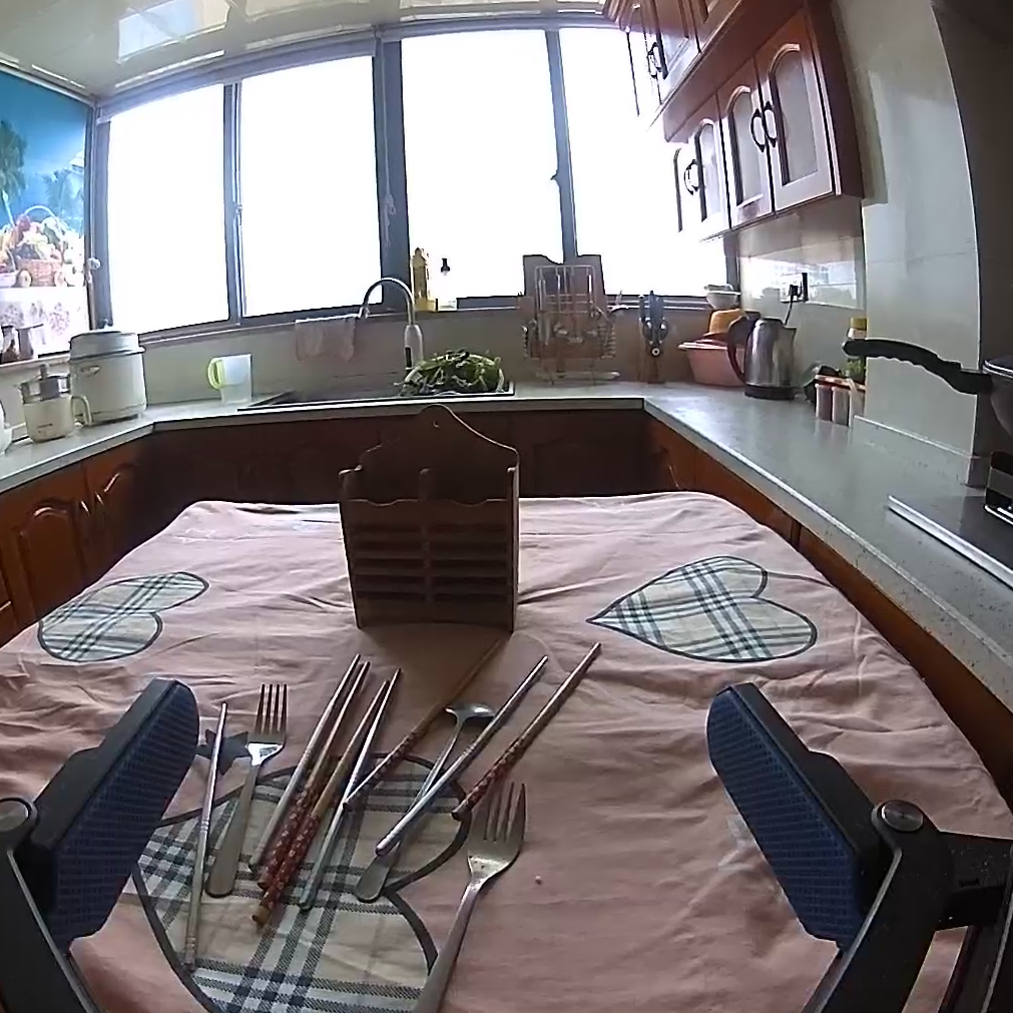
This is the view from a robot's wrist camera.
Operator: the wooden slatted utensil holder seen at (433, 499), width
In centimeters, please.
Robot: 14.6 cm wide.
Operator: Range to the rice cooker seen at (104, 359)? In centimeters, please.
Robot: That's 168.7 cm.
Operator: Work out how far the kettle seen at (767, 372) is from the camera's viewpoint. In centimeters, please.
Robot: Close to 148.4 cm.
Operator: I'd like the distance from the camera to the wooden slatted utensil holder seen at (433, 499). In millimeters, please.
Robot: The wooden slatted utensil holder seen at (433, 499) sits about 498 mm away.
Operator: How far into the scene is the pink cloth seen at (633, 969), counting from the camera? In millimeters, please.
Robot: 197 mm or so.
